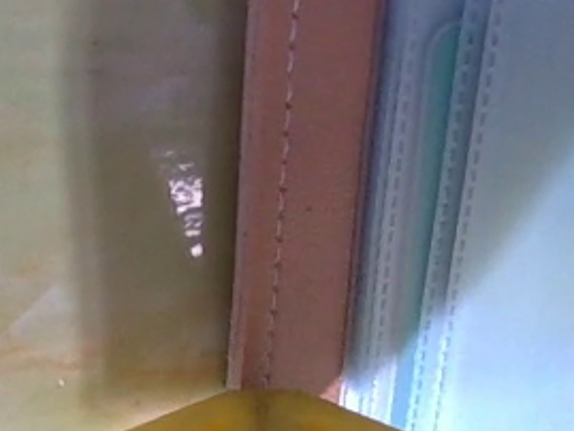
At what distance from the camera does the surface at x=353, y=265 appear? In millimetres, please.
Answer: Estimated at 94 millimetres.
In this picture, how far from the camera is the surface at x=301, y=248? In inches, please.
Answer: About 3.5 inches.
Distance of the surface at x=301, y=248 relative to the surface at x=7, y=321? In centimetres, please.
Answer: The distance is about 3.0 centimetres.
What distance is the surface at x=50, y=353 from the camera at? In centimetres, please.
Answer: The depth is 8.2 centimetres.
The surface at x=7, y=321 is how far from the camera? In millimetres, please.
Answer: Its depth is about 78 millimetres.
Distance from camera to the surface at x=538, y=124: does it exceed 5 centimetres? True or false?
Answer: true
